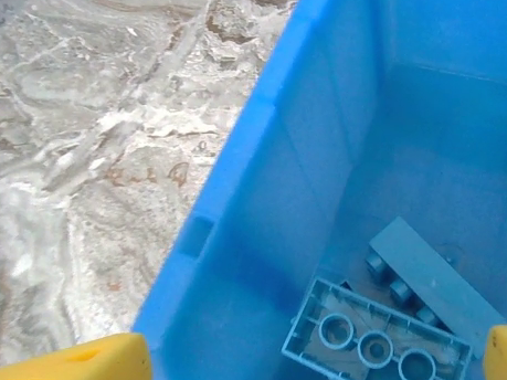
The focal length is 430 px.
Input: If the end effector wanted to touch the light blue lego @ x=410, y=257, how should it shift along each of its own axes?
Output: Right: 4.2 cm, down: 3.5 cm, forward: 8.6 cm
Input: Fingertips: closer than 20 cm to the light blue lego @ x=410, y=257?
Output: Yep
